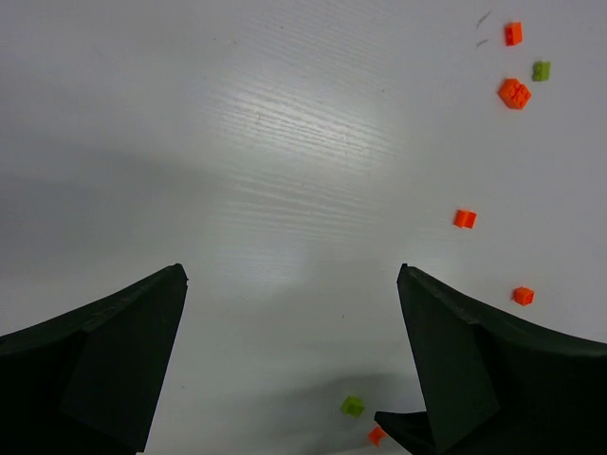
Prompt: where is the green lego at column 353, row 407 relative to the orange lego at column 524, row 296 in camera left/right, up/down, forward/back terms? [cm]
Response: Left by 21 centimetres, down by 10 centimetres and back by 5 centimetres.

Prompt: With a reach of 30 centimetres from the fingertips, would the gripper be unable to touch the orange brick at column 465, row 217 without moving the arm?
Response: No.

